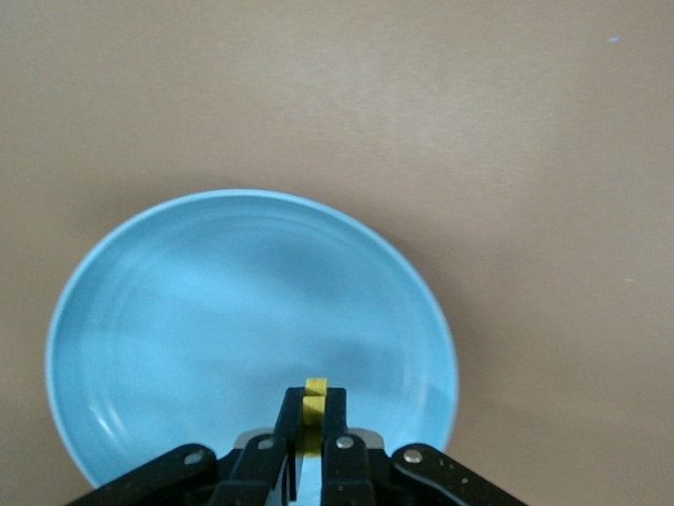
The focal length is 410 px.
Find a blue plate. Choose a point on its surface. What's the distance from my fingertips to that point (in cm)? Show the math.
Where the fingertips would meet: pixel (314, 412), depth ≈ 16.4 cm
Blue plate: pixel (223, 297), depth ≈ 21.1 cm
Ahead = object depth - fingertip depth = 21.1 - 16.4 = 4.7 cm
Right of the fingertips ≈ -5.0 cm
Down from the fingertips ≈ -4.1 cm
Total distance = √(ahead² + right² + down²) = √(4.7² + (-5.0)² + (-4.1)²) = 8.0 cm
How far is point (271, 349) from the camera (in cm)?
21.7
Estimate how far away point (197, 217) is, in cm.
19.2
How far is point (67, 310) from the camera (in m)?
0.191
